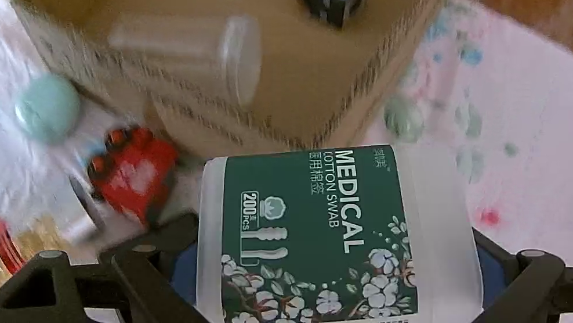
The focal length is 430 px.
With the gripper opened to 0.033 meters, will the green label fit between the fingers? No.
Depth estimate for the mint case, please. Report lengths in m. About 0.249 meters.
depth of the red toy train
Report lengths in m. About 0.226 meters.
What is the direct line distance between the red toy train at (134, 170) and the mint case at (47, 110)? Report lengths in m. About 0.096 meters.
